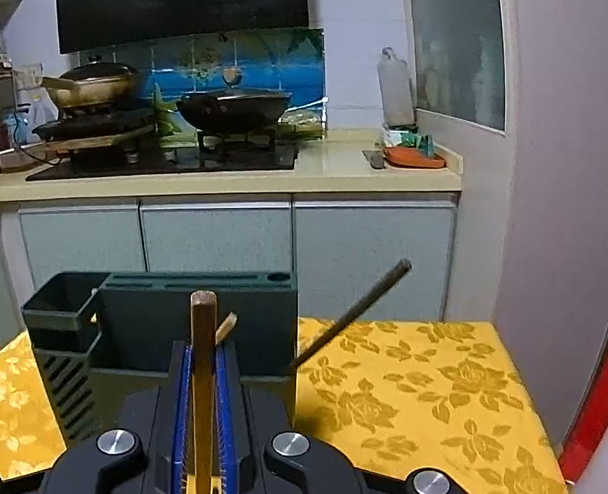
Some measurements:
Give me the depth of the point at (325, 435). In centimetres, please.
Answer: 40.7 centimetres
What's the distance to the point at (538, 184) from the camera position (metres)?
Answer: 0.712 metres
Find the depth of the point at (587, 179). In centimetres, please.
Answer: 70.5 centimetres
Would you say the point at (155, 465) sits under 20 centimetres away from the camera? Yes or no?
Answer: Yes
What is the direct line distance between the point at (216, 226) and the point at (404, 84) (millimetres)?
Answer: 769 millimetres
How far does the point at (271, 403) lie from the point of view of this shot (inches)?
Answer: 3.8 inches
